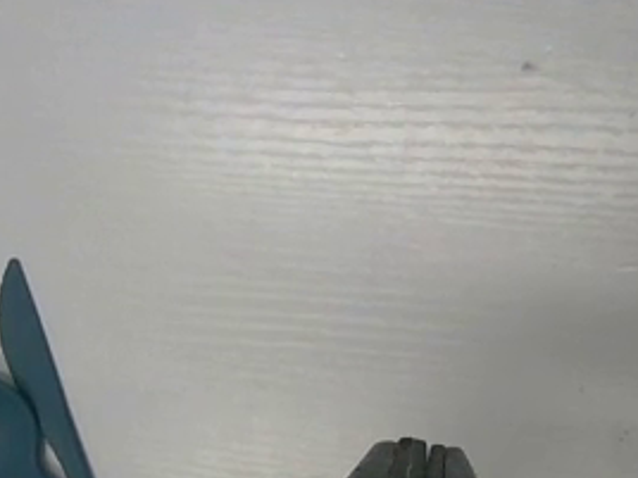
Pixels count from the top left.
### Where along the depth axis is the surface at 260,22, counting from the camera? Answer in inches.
Roughly 11.6 in from the viewpoint.

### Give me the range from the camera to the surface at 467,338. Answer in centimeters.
27.8 cm, roughly.

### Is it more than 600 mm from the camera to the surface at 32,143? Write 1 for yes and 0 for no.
0

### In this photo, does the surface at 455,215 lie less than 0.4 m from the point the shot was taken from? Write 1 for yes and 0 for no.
1

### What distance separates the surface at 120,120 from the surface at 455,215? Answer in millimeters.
Straight line: 107 mm.

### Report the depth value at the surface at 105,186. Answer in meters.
Its depth is about 0.304 m.

